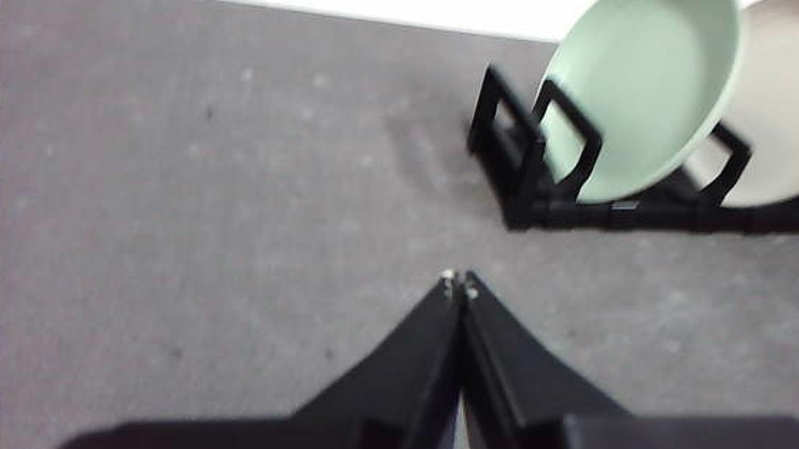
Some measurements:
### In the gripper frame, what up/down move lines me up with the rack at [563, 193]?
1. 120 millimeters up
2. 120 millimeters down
2

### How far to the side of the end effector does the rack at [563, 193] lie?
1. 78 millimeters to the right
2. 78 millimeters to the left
1

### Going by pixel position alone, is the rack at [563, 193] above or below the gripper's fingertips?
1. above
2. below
1

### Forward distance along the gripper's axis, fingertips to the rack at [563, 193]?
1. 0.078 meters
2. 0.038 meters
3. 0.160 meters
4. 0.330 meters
4

